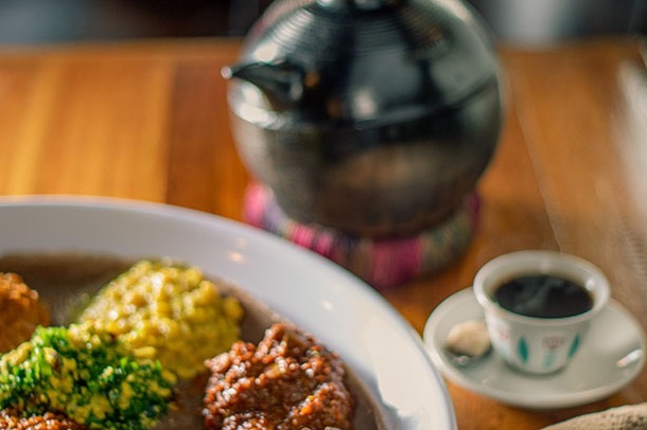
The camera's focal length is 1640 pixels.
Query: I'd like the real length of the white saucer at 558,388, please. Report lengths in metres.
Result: 0.113 m
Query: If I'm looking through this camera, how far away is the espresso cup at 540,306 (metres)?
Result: 0.854 m
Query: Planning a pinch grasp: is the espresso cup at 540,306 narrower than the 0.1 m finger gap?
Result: yep
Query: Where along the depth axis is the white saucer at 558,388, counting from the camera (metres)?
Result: 0.843 m
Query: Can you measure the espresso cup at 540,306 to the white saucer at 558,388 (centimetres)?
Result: 4.4 cm
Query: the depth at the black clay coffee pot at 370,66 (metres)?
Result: 0.860 m
